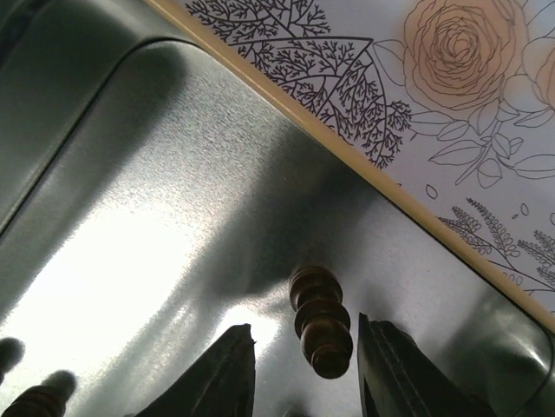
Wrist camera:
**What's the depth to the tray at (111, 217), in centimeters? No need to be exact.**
Estimated at 12 cm.

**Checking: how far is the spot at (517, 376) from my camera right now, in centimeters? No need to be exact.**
13 cm, roughly.

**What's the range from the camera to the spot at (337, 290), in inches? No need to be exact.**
I'd say 5 in.

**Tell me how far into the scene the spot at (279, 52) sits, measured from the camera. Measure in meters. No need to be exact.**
I'd estimate 0.11 m.

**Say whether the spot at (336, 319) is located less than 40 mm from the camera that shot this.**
no

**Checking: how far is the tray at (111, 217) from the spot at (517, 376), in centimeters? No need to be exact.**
I'd say 15 cm.

